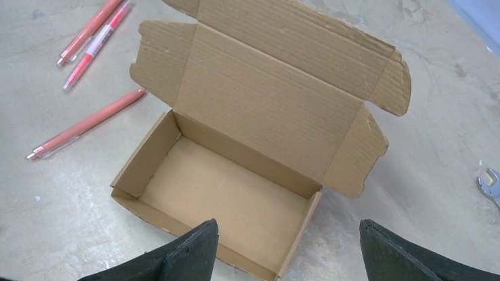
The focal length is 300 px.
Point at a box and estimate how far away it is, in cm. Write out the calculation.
Pixel: (267, 73)
Endpoints: (130, 69), (363, 180)
Apparent span = sqrt((363 - 130)^2 + (180 - 69)^2) = 258 px
Real span: about 24.3 cm
Distance from the camera = focal length * real span / apparent span = 300 * 24.3 / 258 = 28.3 cm
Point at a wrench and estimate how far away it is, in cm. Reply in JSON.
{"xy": [492, 190], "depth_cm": 35.4}
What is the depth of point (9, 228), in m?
0.305
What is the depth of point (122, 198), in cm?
29.3
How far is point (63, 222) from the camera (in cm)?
31.1
